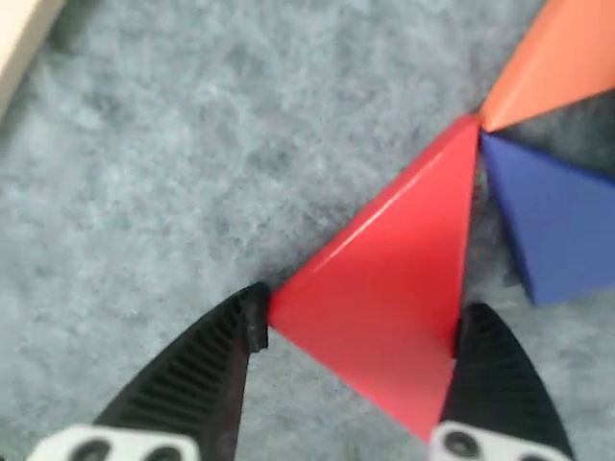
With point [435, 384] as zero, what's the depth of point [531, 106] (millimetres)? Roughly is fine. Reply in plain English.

Looks like -34 mm.

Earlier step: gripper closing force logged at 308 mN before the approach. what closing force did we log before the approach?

The logged closing force was 308 mN.

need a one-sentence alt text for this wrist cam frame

Close-up of a gripper's black fingers around a red triangular piece on a mottled grey surface, with blue and orange pieces nearby.

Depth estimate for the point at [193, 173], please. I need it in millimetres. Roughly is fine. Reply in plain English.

Around 105 mm.

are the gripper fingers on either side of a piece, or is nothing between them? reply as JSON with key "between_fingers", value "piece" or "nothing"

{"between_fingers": "piece"}

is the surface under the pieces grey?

Yes, mottled grey.

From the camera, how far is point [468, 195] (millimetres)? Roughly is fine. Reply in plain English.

I'd estimate 102 mm.

